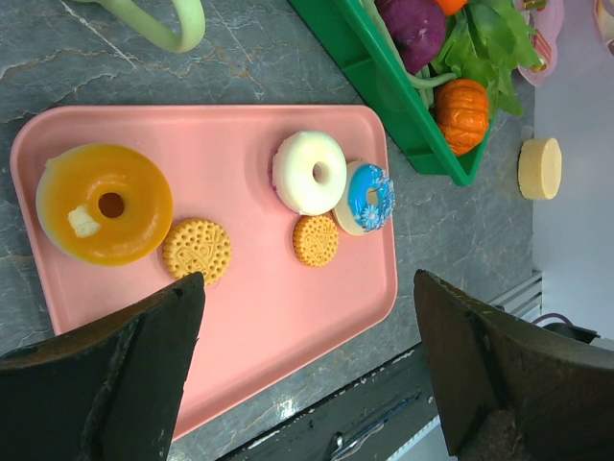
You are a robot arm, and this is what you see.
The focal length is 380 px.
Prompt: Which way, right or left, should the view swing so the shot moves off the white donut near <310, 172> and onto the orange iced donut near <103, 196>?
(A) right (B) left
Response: (B) left

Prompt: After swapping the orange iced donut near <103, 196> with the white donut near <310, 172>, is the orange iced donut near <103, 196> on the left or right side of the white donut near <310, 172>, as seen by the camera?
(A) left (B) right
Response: (B) right

